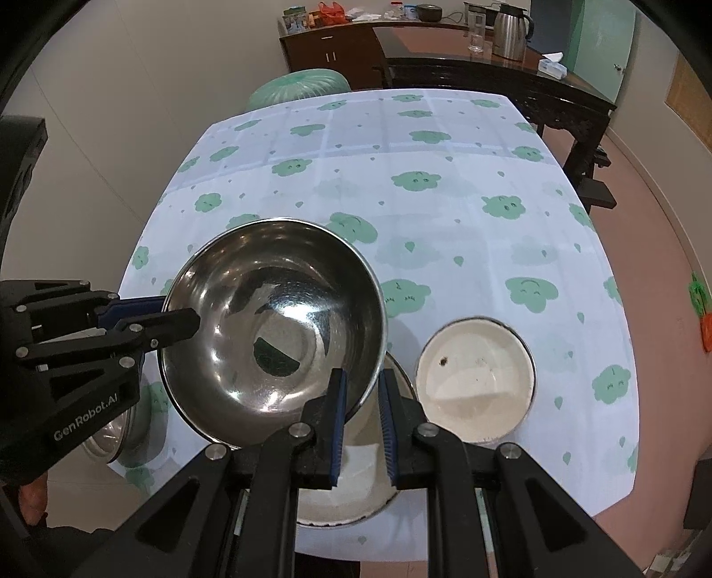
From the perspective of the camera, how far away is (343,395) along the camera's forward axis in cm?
10.1

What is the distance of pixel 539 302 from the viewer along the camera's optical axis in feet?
0.833

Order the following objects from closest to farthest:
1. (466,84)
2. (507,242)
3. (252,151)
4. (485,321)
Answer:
(485,321), (507,242), (252,151), (466,84)

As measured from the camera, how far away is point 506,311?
257 mm

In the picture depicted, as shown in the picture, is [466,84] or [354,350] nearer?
[354,350]

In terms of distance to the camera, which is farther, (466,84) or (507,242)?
(466,84)

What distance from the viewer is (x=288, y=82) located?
95.1cm

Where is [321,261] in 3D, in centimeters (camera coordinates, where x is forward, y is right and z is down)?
(15.4, -2.1, -2.6)

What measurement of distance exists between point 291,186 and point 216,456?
385mm

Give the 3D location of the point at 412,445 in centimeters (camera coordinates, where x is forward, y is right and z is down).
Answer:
(7.4, 1.6, 4.2)

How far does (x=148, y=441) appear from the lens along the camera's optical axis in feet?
0.791

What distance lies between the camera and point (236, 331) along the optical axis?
0.160m

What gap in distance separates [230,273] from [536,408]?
0.940 ft

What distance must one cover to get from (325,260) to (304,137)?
15.94 inches

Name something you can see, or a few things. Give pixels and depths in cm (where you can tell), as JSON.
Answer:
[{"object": "pale cloth", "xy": [467, 248], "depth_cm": 29.1}, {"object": "larger cream dish", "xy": [351, 489]}, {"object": "steel bowl", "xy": [119, 436]}, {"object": "tabletop", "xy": [445, 147], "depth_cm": 36.9}, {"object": "cream enamel plate", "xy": [476, 378], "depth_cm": 23.6}]

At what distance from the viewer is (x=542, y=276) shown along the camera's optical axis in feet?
0.869

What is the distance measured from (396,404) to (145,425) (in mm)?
337

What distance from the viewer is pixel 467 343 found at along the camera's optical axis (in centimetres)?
24.8
